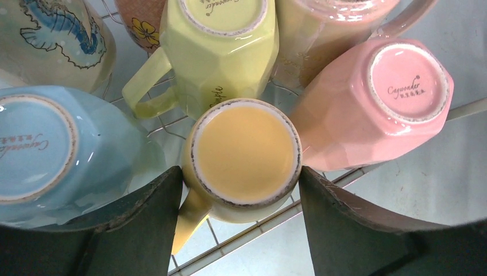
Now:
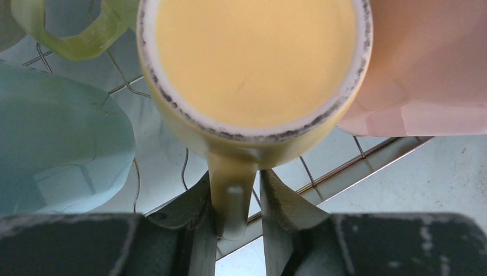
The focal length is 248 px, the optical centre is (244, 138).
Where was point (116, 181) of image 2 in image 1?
hidden
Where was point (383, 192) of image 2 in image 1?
hidden
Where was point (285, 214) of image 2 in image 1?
on the gripper
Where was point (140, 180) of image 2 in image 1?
hidden
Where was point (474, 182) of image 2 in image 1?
[411, 212]
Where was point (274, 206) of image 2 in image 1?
on the gripper
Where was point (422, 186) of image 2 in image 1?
hidden
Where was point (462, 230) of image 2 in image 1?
on the gripper
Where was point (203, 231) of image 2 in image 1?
on the gripper
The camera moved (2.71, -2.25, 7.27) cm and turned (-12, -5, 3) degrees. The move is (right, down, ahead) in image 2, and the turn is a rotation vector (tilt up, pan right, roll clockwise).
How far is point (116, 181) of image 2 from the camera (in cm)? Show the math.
In image 1: hidden, so can't triangulate
Estimated depth ≈ 14.1 cm
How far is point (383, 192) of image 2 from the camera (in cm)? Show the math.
In image 1: hidden, so can't triangulate
Estimated depth ≈ 21.6 cm
